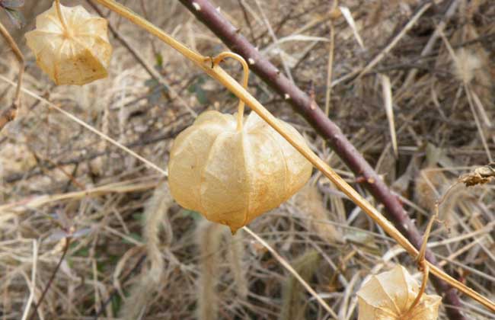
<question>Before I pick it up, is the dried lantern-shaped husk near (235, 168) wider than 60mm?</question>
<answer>no</answer>
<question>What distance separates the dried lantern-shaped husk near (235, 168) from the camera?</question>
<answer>209mm</answer>
